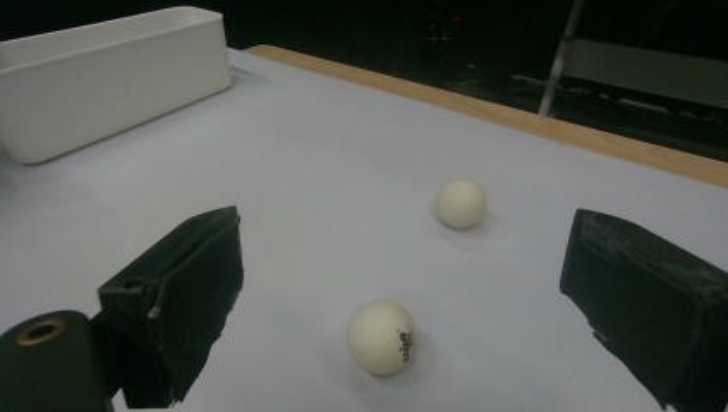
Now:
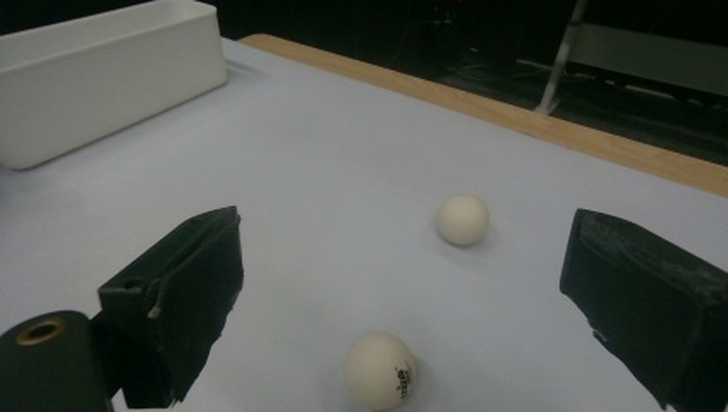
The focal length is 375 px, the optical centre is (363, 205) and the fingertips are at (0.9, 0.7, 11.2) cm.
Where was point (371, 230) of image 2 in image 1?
[372, 217]
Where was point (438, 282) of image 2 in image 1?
[438, 262]
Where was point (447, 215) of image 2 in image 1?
[446, 199]
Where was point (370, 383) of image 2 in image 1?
[371, 348]
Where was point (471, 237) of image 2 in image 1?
[469, 221]
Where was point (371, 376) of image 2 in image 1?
[372, 341]
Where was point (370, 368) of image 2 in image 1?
[371, 333]
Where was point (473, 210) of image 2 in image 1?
[470, 193]
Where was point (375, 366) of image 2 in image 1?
[376, 331]
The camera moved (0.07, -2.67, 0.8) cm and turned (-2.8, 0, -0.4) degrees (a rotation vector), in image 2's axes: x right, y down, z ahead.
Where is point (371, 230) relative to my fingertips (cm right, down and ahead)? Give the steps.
Match in image 1: (372, 217)
Lens distortion: small
Corrected for the turn = (372, 217) rotated by (2.8, 0, 0.4) degrees = (372, 199)
Parallax in y = 199 - 230 = -31 px
Pixels from centre = 199 - 205 = -6 px
Depth = (focal length * move down - pixels from centre * move ahead) / parallax = (375 * (-2.67) - (-6) * 0.8) / (-31) = (-1001.25 - (-4.8)) / (-31) = -996.45 / (-31) = 32.1 cm
Right of the camera = (x - centre x) * depth / focal length = (371 - 363) * 32.1 / 375 = 0.7 cm
Down from the camera = (y - centre y) * depth / focal length = (230 - 205) * 32.1 / 375 = 2.1 cm
Offset = (right, down, depth) - fingertips = (0.7, 2.1, 32.1) - (0.9, 0.7, 11.2) = (-0.2, 1.4, 20.9) cm
Between the fingers? no
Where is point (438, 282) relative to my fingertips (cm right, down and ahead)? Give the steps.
Match in image 1: (438, 262)
Lens distortion: small
Corrected for the turn = (438, 262) rotated by (2.8, 0, 0.4) degrees = (437, 244)
Parallax in y = 244 - 282 = -38 px
Pixels from centre = 244 - 205 = 39 px
Depth = (focal length * move down - pixels from centre * move ahead) / parallax = (375 * (-2.67) - 39 * 0.8) / (-38) = (-1001.25 - 31.2) / (-38) = -1032.45 / (-38) = 27.2 cm
Right of the camera = (x - centre x) * depth / focal length = (438 - 363) * 27.2 / 375 = 5.4 cm
Down from the camera = (y - centre y) * depth / focal length = (282 - 205) * 27.2 / 375 = 5.6 cm
Offset = (right, down, depth) - fingertips = (5.4, 5.6, 27.2) - (0.9, 0.7, 11.2) = (4.5, 4.9, 16.0) cm
Between the fingers? no
